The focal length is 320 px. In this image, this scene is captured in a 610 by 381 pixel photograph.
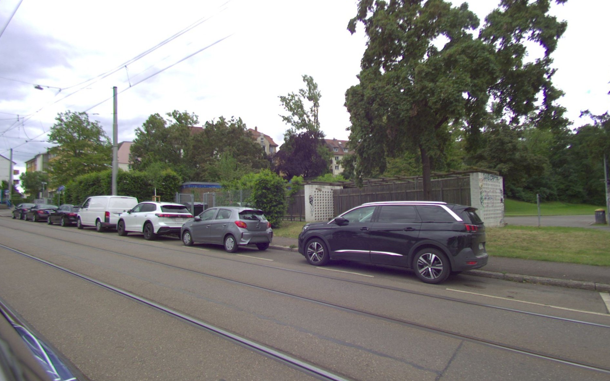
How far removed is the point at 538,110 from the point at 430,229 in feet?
25.7

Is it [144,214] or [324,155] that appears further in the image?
[324,155]

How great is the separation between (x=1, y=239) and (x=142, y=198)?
40.0ft

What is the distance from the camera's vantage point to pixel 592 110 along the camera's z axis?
17.3 meters

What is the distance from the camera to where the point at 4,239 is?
14.0 metres

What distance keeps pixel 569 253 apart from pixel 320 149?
65.7m

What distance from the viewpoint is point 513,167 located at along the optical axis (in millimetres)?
35954

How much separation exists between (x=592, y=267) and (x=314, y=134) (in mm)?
57687

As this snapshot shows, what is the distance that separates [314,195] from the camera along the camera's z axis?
2020cm

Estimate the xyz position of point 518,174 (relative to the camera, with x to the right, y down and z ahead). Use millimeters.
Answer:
(22028, -1618, 33780)

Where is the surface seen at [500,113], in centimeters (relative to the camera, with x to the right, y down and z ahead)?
(714, -272, 1196)

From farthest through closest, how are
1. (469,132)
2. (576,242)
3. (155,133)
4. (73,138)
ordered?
(155,133), (73,138), (469,132), (576,242)

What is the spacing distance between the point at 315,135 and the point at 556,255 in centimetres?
5559

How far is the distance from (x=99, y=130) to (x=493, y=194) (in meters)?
43.6

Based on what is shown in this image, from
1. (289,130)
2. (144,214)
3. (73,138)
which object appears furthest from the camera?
(289,130)

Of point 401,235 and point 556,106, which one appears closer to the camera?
point 401,235

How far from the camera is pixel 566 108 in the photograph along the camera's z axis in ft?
34.6

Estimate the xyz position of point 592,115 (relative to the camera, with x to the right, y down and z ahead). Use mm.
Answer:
(15072, -3811, 17201)

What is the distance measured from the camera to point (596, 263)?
7.79 m

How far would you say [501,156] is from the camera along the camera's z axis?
33579 mm

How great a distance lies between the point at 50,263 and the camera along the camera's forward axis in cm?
801

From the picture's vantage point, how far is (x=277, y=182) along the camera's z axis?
55.2 ft

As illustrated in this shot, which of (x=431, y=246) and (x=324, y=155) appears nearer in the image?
(x=431, y=246)
